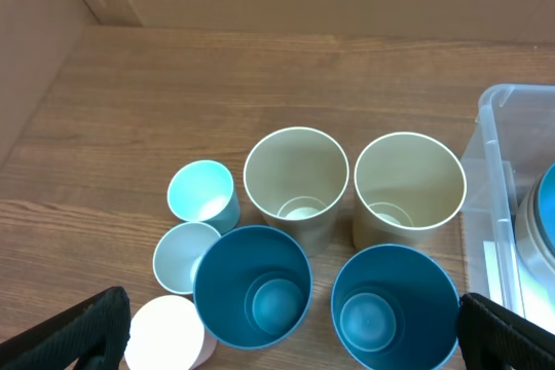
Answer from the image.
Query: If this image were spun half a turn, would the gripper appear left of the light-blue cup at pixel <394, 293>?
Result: No
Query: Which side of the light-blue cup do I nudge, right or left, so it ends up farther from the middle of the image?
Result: Left
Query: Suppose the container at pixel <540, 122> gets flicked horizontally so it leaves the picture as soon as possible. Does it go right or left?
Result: Right
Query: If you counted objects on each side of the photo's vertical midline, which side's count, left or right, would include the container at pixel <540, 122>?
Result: Right
